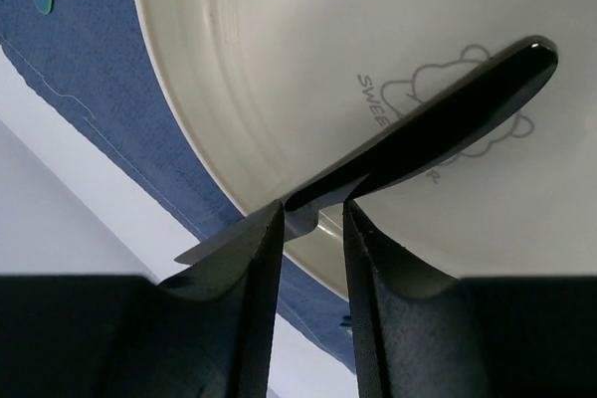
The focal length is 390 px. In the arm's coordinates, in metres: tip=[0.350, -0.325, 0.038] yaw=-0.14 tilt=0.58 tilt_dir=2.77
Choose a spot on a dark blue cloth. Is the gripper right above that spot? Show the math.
Dark blue cloth: at (80, 55)
Going straight down, the gripper lands at: (312, 208)
Offset right in the picture ≈ -0.164 m
Offset up in the picture ≈ 0.012 m
Picture right, in the arm's axes = (cos(yaw), sin(yaw)) = (cos(-0.14), sin(-0.14)) = (0.990, -0.140)
Picture up, in the arm's axes = (-sin(yaw), cos(yaw)) = (0.140, 0.990)
Move = offset right × picture right + offset up × picture up = -0.164 × (0.990, -0.140) + 0.012 × (0.140, 0.990) = (-0.161, 0.035) m
New position = tip + move = (0.350, -0.325) + (-0.161, 0.035) = (0.189, -0.290) m
Distance to move = √((-0.161)² + 0.035²) = 0.165 m
Lined up (within 0.02 m)? 0.165 ≥ 0.02, so no
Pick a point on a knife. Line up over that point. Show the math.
Knife: at (496, 90)
Going straight down, the gripper lands at: (312, 208)
Offset right in the picture ≈ 0.048 m
Offset up in the picture ≈ 0.062 m
Picture right, in the arm's axes = (cos(yaw), sin(yaw)) = (cos(-0.14), sin(-0.14)) = (0.990, -0.140)
Picture up, in the arm's axes = (-sin(yaw), cos(yaw)) = (0.140, 0.990)
Move = offset right × picture right + offset up × picture up = 0.048 × (0.990, -0.140) + 0.062 × (0.140, 0.990) = (0.056, 0.055) m
New position = tip + move = (0.350, -0.325) + (0.056, 0.055) = (0.406, -0.270) m
Distance to move = √(0.056² + 0.055²) = 0.078 m
Lined up already (within 0.02 m)? 0.078 ≥ 0.02, so no
